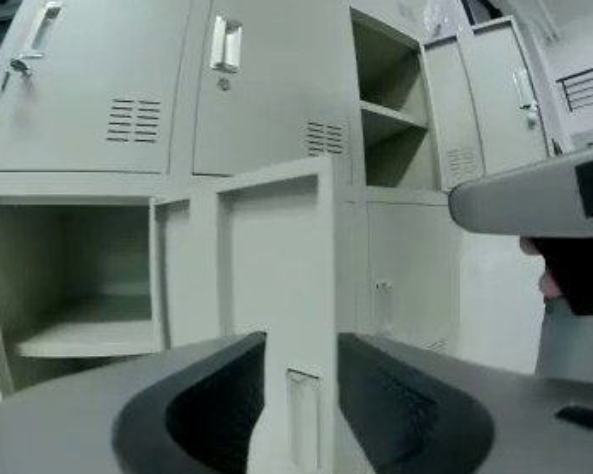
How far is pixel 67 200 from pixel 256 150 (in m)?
0.26

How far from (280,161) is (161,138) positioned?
170mm

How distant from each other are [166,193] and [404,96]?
0.67 meters

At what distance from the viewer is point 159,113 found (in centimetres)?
29.2

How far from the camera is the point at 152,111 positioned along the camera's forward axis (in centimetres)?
28.8

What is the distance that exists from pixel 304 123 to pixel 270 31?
0.575ft

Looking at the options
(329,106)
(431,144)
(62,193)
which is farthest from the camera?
(431,144)

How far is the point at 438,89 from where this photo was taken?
539mm

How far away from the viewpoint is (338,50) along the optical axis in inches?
16.33

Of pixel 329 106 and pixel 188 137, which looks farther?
pixel 329 106

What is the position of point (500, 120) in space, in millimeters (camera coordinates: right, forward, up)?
(459, 448, 253)

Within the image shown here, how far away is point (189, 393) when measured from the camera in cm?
6.6

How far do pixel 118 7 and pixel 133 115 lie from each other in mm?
184

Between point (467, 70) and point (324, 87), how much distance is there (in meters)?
0.40

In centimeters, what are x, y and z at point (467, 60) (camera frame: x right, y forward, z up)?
(42.1, 47.0, 42.3)

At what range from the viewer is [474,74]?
1.532 feet

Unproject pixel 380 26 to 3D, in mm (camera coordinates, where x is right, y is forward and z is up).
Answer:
(204, 482, 503)

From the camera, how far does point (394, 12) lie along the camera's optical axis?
0.49 m

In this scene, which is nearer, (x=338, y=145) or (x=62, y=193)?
(x=62, y=193)

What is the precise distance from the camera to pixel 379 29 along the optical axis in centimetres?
49.2

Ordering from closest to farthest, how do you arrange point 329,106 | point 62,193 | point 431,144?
point 62,193
point 329,106
point 431,144

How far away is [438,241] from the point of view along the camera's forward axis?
1.794ft

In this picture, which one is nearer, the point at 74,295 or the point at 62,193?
the point at 62,193
